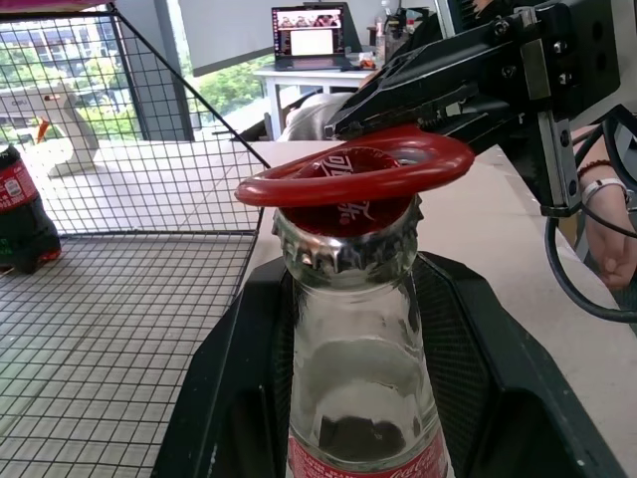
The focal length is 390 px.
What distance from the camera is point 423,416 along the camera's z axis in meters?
0.102

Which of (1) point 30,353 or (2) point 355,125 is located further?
(1) point 30,353

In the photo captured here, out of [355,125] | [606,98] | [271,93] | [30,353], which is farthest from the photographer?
[271,93]

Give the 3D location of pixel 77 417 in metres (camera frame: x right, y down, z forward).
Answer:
(-0.144, 0.106, 0.230)

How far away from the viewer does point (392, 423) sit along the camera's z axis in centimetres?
9.9

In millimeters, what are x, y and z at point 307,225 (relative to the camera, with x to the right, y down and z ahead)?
(-2, -3, 73)

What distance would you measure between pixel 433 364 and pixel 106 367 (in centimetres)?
24.8

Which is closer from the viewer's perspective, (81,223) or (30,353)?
(30,353)

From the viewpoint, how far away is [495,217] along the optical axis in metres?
0.397

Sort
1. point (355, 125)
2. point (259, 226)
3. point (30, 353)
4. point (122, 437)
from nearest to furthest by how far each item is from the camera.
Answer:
point (355, 125), point (122, 437), point (30, 353), point (259, 226)

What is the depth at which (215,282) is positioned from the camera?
33.3 centimetres

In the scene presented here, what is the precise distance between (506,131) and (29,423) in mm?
291

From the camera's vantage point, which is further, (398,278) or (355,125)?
(355,125)

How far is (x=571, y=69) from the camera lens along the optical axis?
0.122m

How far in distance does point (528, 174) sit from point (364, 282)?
10.1cm

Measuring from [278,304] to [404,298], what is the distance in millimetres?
28

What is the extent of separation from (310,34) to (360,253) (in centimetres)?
187.8

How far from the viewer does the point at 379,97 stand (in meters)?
0.101

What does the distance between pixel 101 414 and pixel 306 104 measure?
0.661 metres

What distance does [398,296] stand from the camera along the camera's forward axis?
0.085 m

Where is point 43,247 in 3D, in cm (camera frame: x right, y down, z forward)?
(-25.2, 0.7, 35.6)

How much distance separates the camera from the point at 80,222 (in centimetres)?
42.5

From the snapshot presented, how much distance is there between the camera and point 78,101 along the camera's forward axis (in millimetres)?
523
